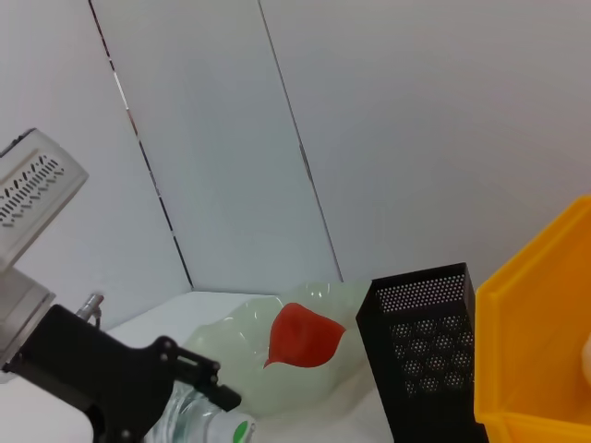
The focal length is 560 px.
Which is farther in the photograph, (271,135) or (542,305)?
(271,135)

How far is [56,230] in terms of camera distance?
2.889ft

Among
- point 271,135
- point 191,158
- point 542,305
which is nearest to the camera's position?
point 542,305

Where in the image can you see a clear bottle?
(208, 426)

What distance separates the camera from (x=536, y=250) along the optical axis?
36.7 cm

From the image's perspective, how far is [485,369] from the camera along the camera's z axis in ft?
0.994

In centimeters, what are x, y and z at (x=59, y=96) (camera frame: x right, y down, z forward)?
(-38.0, -19.9, 88.6)

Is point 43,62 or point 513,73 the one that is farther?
point 43,62

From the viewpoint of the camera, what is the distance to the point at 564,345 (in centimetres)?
36.9

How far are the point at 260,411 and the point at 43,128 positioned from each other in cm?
60.9

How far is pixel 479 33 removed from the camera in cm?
47.7

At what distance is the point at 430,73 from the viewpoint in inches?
20.55

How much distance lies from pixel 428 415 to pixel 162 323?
1.923ft

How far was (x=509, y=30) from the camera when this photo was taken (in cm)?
45.9

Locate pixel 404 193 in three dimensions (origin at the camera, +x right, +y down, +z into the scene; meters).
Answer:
(0.109, -0.031, 0.594)

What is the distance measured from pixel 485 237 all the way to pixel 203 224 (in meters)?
0.504

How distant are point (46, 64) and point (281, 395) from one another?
674 millimetres

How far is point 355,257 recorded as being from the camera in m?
0.685
